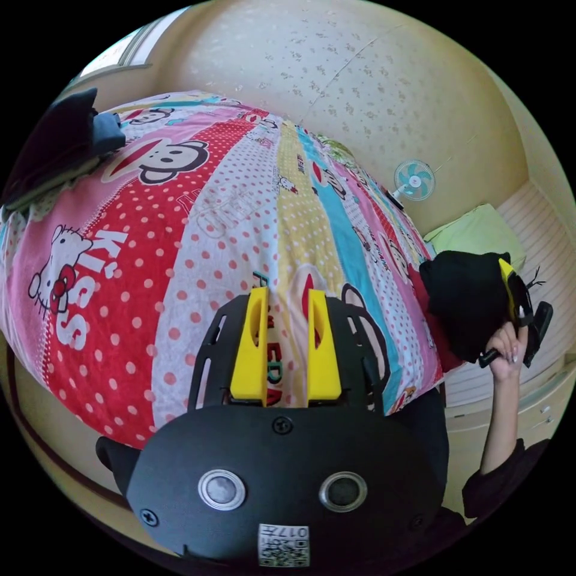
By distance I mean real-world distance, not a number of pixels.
Question: Could you work out the distance between the point at <273, 393> and the point at <234, 274>?
Answer: approx. 4.6 inches

Question: What is the distance between the camera and the point at <399, 274>?
Answer: approx. 17.3 inches

Question: If I drew a straight line from the point at <398, 381> to the point at <317, 222>, how long would it be?
Answer: approx. 12.8 inches

Question: If I'm looking through this camera, how far away is the point at <398, 381>?
Answer: approx. 9.2 inches

Question: Now find how far the point at <399, 274> is from the point at <344, 258>.
Answer: approx. 10.4 inches

